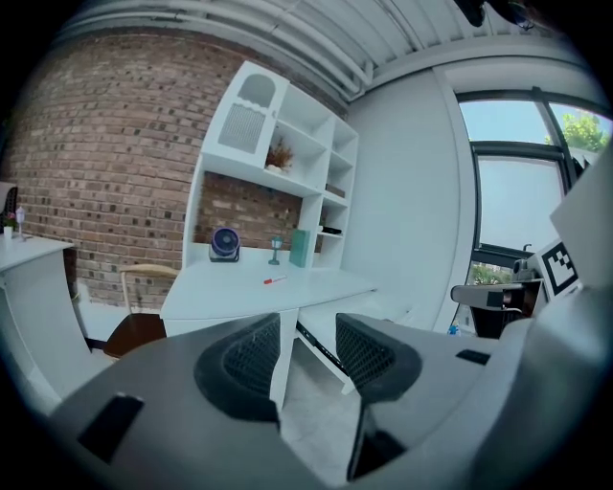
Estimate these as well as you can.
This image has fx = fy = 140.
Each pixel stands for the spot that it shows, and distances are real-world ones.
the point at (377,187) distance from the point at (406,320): 955 mm
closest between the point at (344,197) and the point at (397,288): The point at (397,288)
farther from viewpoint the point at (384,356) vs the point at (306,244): The point at (306,244)
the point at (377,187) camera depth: 1046 mm
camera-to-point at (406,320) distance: 501 mm
